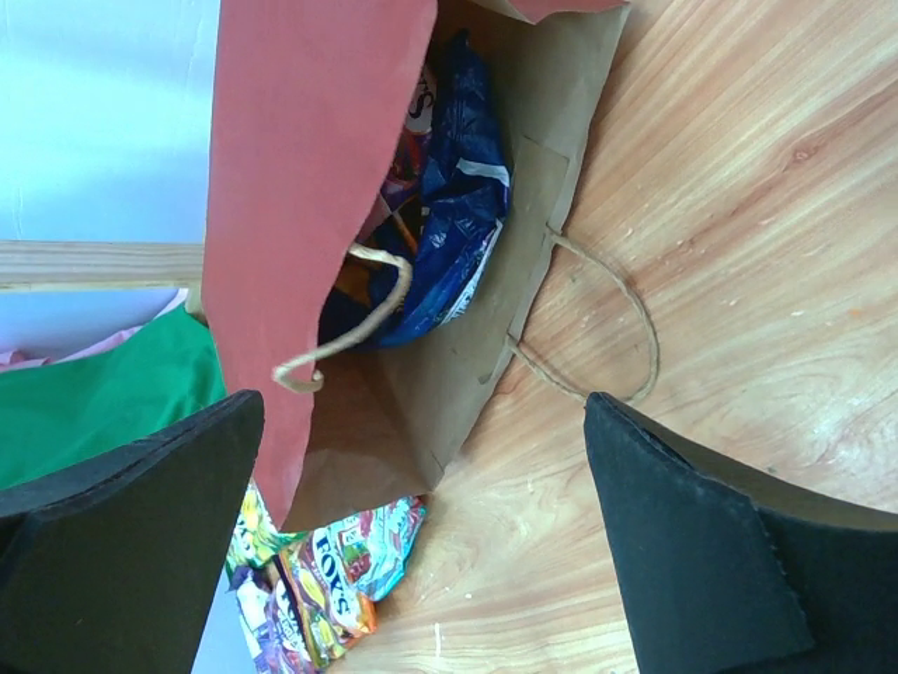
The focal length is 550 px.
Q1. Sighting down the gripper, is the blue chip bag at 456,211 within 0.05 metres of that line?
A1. no

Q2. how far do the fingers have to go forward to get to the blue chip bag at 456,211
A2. 7.1 inches

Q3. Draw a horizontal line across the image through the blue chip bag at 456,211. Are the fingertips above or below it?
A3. below

